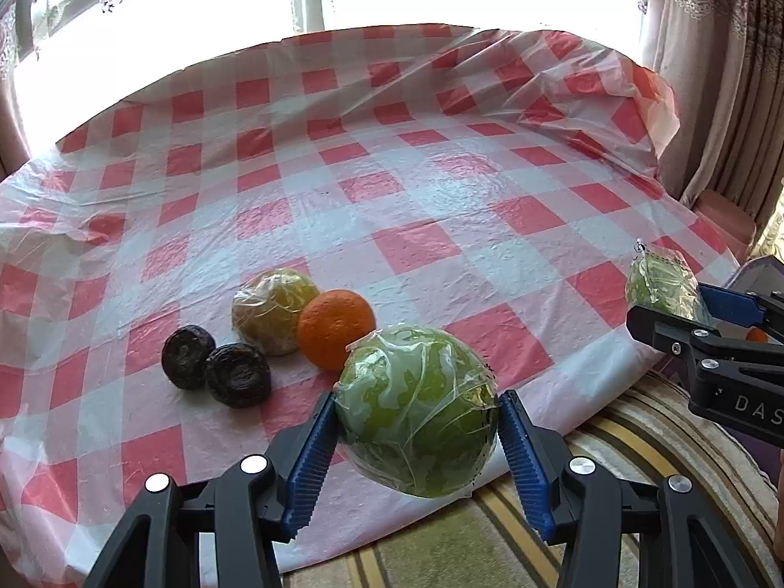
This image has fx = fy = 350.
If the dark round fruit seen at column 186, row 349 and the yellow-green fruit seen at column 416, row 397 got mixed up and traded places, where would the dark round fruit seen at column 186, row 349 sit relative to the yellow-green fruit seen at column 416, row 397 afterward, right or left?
right
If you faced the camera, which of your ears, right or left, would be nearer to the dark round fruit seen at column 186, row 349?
right
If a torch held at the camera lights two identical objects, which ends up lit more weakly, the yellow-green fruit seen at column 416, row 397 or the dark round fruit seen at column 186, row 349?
the dark round fruit
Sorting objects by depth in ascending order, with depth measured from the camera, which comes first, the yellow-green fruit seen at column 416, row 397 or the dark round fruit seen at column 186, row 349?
the yellow-green fruit
